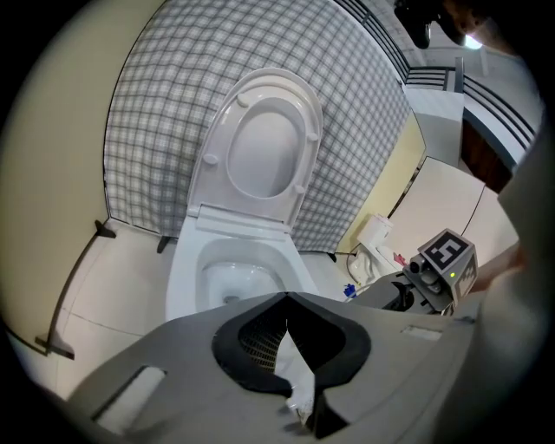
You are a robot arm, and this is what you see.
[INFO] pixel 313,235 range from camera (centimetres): 108
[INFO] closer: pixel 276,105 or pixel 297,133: pixel 276,105
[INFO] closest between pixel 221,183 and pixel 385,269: pixel 221,183
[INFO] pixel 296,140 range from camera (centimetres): 42
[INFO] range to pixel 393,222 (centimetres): 138
